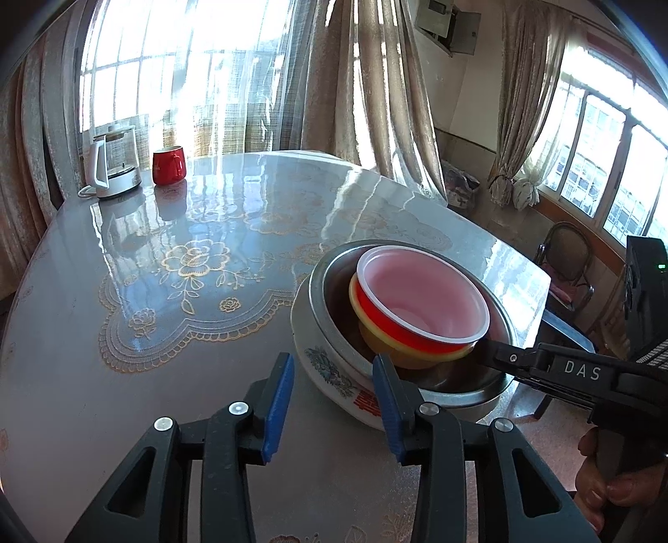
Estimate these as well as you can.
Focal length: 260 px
**Question:** Does the point at (x=256, y=450) or the point at (x=231, y=197) sit farther from the camera?
**Answer:** The point at (x=231, y=197)

**Question:** Compared with the point at (x=515, y=201), is the point at (x=469, y=335) farther from the camera? Yes or no?
**Answer:** No

**Question:** Camera distance of the point at (x=286, y=342)?
**Answer:** About 22.2 cm

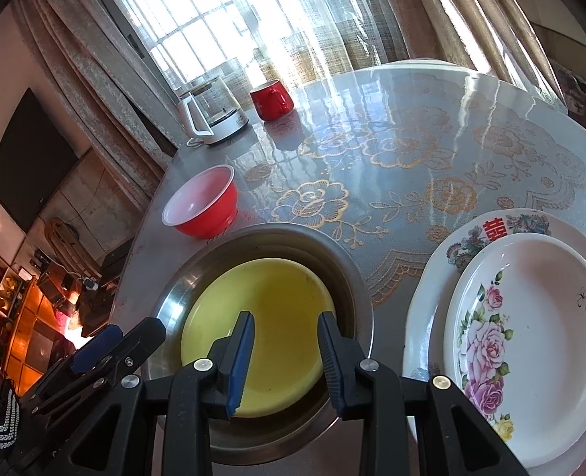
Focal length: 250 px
**Question:** Does the point at (x=116, y=186) or the point at (x=179, y=276) sit farther from the camera?
**Answer:** The point at (x=116, y=186)

**Question:** Compared with the point at (x=149, y=304), is the point at (x=329, y=349) farther from the camera? Yes or no?
**Answer:** No

**Question:** Camera distance of the point at (x=169, y=73)?
**Answer:** About 97.7 cm

